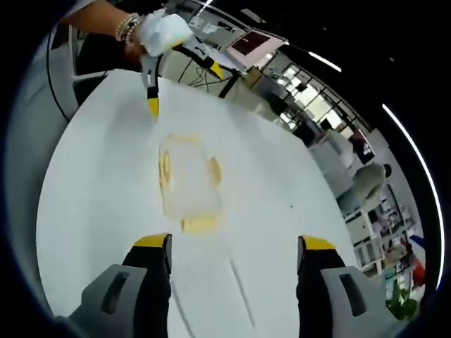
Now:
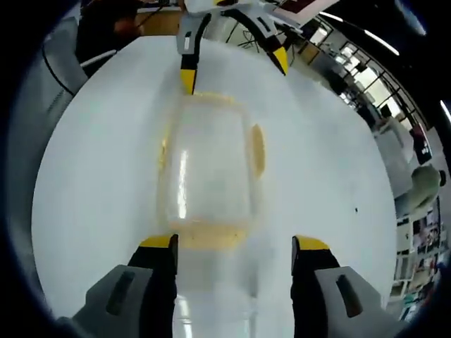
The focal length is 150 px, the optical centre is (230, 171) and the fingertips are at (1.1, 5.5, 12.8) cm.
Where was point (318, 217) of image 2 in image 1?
[263, 211]
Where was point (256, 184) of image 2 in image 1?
[218, 190]
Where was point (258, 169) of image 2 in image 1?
[217, 180]
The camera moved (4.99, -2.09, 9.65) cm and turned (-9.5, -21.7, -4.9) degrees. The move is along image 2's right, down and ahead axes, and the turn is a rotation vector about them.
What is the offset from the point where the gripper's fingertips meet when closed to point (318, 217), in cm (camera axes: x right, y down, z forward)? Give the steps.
Same point in image 1: (263, 211)
Lens distortion: too large to triangulate
Depth by eye ≈ 18.6 cm
Right of the camera ≈ 13.0 cm
Down from the camera ≈ 6.7 cm
From the fingertips = (right, down, depth) - fingertips = (13.0, 6.7, 18.6) - (1.1, 5.5, 12.8) = (11.9, 1.2, 5.8) cm
Between the fingers? no
